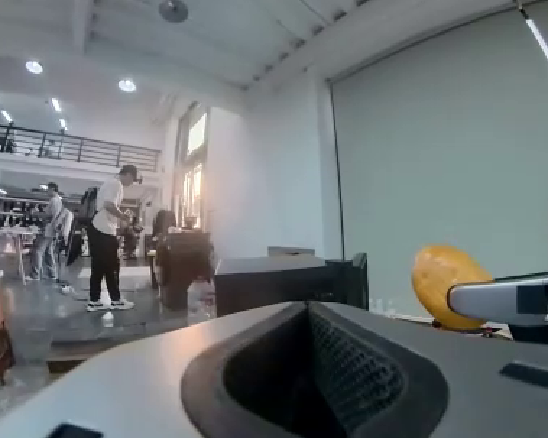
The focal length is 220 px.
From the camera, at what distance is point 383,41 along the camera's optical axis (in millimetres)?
1409

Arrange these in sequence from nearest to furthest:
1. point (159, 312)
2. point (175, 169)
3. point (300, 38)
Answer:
1. point (300, 38)
2. point (159, 312)
3. point (175, 169)

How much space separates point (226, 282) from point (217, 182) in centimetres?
298.8

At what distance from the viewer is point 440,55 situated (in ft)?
3.79

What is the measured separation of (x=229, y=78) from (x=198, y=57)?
518mm

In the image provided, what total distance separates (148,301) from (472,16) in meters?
4.54

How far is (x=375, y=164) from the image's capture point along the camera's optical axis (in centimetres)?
166.5

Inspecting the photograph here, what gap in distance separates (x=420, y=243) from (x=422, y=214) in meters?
0.22

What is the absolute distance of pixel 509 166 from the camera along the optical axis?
900 mm

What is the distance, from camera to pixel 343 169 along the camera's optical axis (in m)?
1.91

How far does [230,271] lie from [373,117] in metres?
1.76

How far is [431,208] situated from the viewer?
1.32 m

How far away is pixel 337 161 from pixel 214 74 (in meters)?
1.88

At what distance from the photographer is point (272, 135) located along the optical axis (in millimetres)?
2355

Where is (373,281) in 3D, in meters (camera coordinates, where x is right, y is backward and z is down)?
(0.803, -1.670, 0.528)

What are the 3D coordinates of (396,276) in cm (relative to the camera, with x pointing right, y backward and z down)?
(93.2, -152.2, 46.9)

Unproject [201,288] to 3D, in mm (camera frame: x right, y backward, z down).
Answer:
(-696, -2074, 667)

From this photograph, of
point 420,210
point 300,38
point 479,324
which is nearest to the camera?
point 479,324

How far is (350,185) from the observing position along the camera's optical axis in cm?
185.1

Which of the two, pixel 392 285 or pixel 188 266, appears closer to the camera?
pixel 392 285

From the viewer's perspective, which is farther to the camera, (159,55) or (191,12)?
(159,55)

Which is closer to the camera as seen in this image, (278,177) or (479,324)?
(479,324)

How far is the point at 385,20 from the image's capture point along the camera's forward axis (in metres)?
1.22
